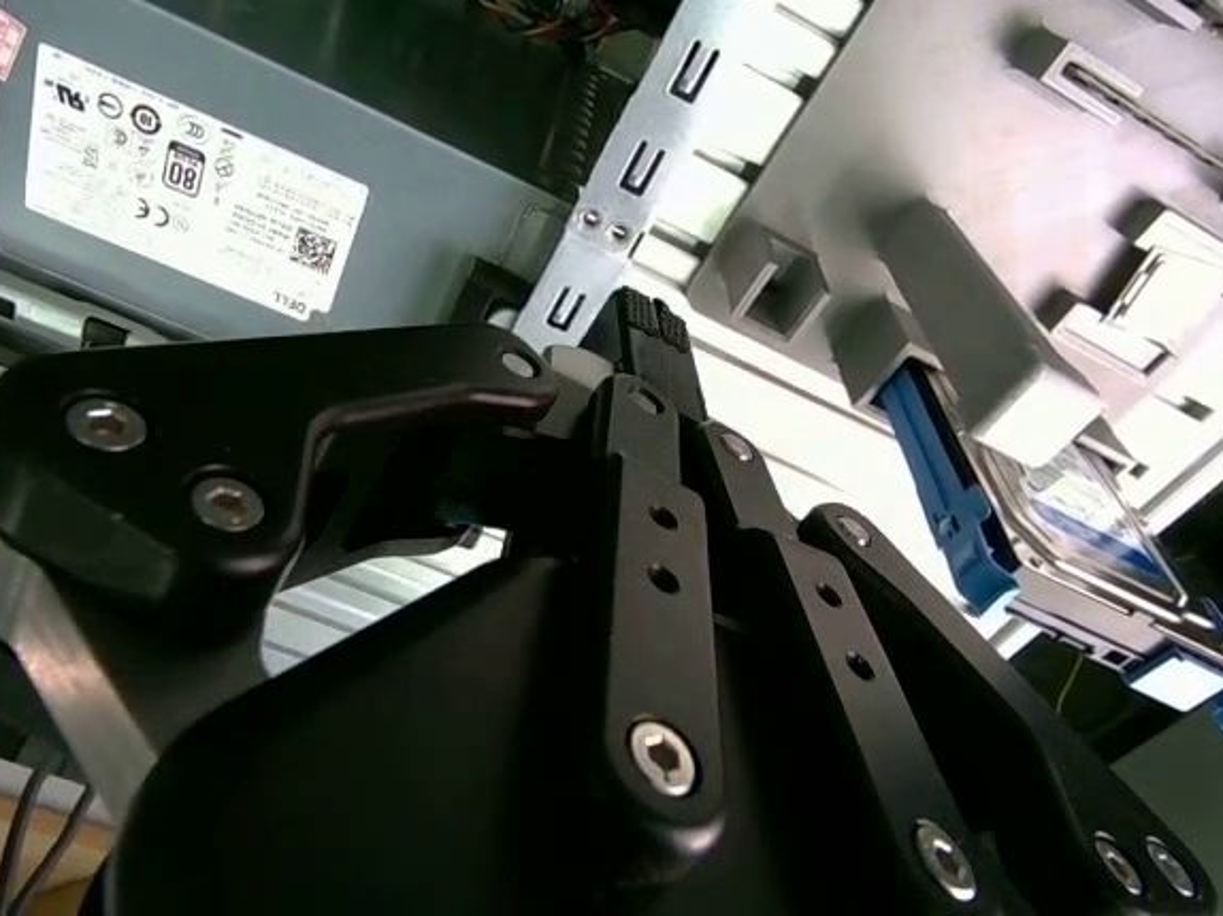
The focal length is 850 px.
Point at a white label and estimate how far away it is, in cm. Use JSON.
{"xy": [141, 171], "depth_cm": 20.0}
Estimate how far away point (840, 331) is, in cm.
38.4
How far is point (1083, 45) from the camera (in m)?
0.312
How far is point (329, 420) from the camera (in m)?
0.088
